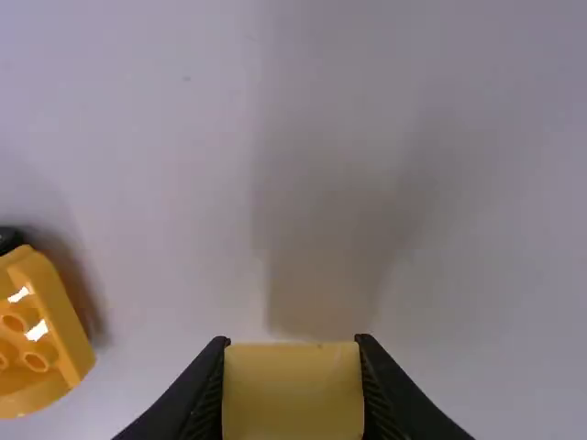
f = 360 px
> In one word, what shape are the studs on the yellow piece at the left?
Round
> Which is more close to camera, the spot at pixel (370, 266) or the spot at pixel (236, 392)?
the spot at pixel (236, 392)
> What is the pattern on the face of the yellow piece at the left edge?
Raised round studs
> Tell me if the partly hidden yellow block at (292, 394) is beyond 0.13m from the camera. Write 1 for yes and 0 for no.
0
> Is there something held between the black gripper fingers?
Yes, a yellow object is held between the fingers.
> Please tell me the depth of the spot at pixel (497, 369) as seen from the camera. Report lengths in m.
0.117m
